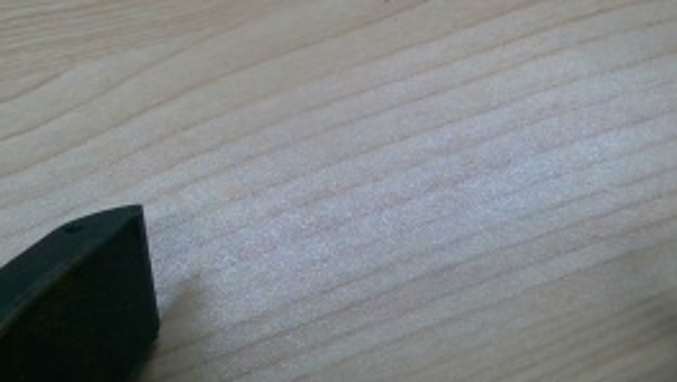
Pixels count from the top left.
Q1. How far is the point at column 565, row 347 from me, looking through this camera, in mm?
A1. I'd say 124 millimetres.

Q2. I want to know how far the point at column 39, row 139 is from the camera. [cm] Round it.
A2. Maybe 15 centimetres.

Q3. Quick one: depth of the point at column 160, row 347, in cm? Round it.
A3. It's about 13 centimetres away.

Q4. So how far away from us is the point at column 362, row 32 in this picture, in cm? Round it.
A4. Roughly 16 centimetres from the viewpoint.

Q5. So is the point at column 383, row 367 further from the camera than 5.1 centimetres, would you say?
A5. yep

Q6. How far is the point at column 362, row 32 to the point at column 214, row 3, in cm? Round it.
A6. Close to 4 centimetres.

